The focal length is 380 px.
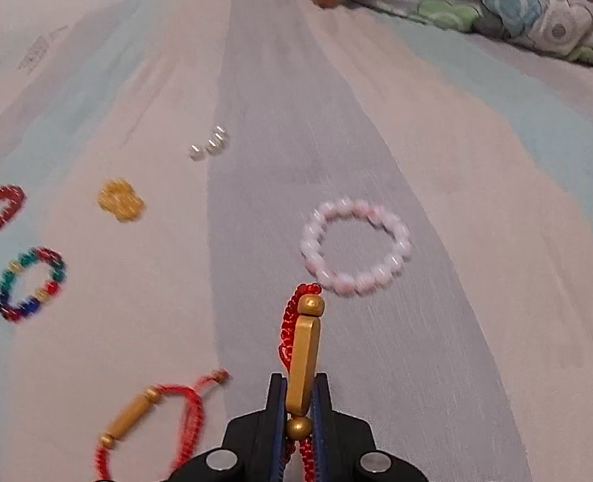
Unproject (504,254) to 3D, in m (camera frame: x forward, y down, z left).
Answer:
(0.235, 0.006, -0.142)

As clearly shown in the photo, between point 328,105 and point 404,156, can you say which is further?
point 328,105

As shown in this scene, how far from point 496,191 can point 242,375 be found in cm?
23.7

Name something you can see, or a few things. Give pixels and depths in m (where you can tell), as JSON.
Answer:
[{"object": "gold tube", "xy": [304, 348], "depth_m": 0.104}, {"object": "pink bead bracelet", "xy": [355, 247]}]

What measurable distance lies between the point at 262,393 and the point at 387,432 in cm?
6.6

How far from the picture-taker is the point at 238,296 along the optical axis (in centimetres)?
22.3

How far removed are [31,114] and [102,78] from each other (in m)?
0.132

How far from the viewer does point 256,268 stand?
0.237 metres

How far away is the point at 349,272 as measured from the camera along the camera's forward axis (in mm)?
230

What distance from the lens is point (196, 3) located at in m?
0.791

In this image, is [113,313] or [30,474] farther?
[113,313]

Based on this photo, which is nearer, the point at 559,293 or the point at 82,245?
the point at 559,293

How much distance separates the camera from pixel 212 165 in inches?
12.40

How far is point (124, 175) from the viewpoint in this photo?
1.048ft

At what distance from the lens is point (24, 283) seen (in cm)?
23.9

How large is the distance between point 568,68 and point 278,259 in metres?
0.687

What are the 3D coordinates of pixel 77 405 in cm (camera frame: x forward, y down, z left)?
(17.8, 8.9, 12.6)

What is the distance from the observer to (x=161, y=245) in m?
0.254
